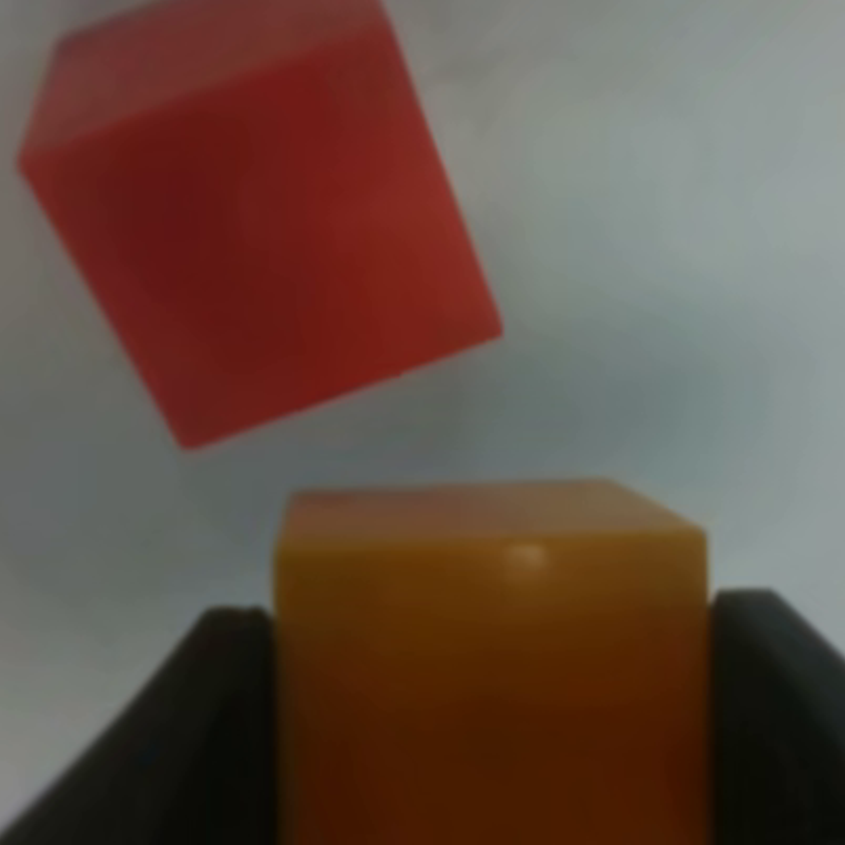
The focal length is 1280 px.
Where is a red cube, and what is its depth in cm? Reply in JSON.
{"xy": [257, 213], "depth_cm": 13.4}
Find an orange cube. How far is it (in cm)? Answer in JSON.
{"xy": [484, 644], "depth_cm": 11.7}
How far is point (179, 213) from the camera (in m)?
0.13
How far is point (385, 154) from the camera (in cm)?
13.3
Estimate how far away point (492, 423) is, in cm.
20.5
